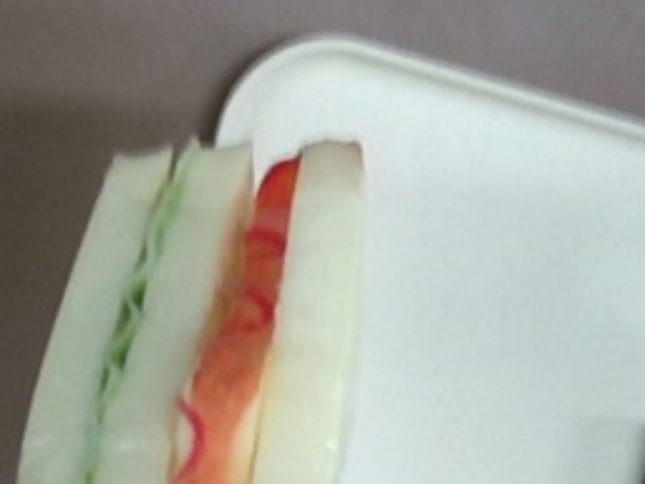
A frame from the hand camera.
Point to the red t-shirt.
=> not in frame
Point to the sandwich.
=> (197,439)
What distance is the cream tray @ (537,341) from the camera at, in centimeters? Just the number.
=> 34.6
